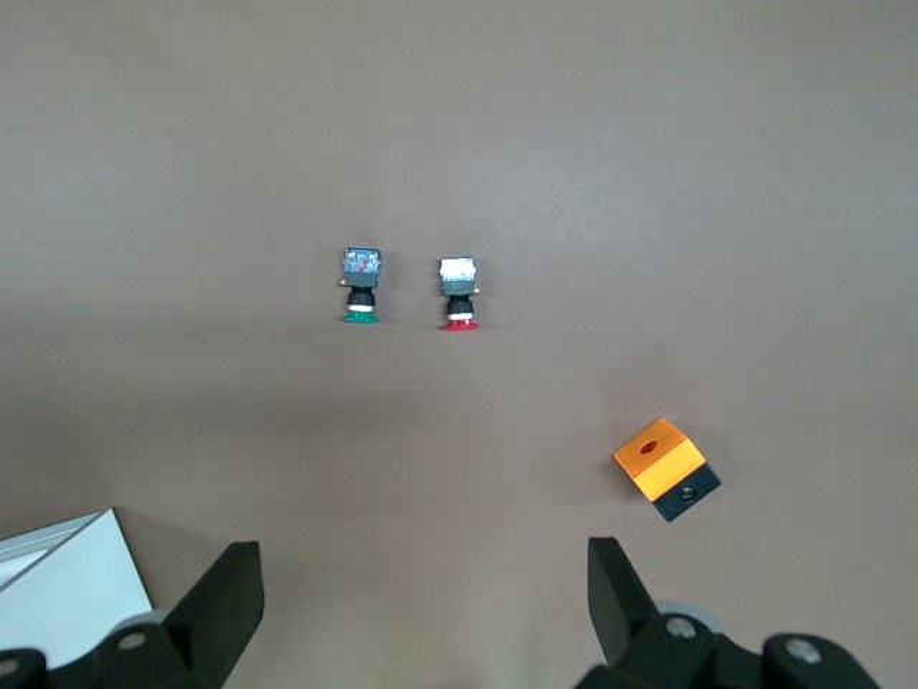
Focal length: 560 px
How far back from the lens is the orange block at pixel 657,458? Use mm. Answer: 576
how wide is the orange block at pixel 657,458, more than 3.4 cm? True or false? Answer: true
